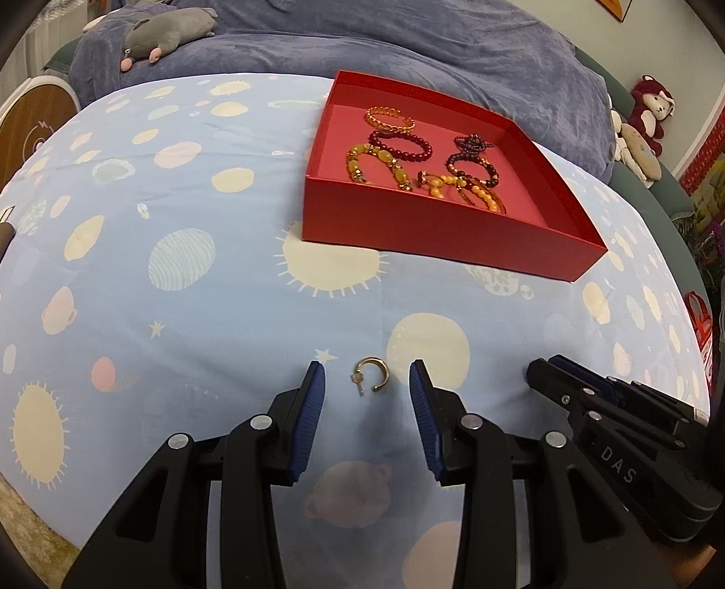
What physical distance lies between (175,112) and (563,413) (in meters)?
0.490

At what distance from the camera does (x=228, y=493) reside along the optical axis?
0.050 m

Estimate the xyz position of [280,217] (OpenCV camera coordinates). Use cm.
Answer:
(-5.5, -5.1, 18.3)

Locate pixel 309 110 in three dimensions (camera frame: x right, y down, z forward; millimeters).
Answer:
(-63, -213, 281)

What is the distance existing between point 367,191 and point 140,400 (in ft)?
0.523

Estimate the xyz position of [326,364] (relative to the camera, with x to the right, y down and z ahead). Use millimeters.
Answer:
(-18, 34, 139)

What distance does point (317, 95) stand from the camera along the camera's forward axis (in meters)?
0.313

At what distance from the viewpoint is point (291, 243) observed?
0.173 metres

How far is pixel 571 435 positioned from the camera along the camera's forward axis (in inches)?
5.41

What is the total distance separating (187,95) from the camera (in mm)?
277

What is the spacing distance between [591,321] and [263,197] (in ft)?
0.961

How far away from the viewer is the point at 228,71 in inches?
23.13

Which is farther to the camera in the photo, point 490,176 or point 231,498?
point 490,176

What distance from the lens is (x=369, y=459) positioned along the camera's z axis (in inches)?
4.63

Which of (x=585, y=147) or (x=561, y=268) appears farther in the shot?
(x=585, y=147)

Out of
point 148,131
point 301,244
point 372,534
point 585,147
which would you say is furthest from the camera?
point 585,147

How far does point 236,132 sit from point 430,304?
9.55 inches

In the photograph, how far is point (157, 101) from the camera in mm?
265

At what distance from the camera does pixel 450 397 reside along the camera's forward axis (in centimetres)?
9.3

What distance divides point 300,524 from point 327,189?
16.2 centimetres

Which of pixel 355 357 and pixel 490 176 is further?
pixel 490 176

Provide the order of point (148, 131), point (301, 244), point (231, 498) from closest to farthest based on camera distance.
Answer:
point (231, 498), point (301, 244), point (148, 131)
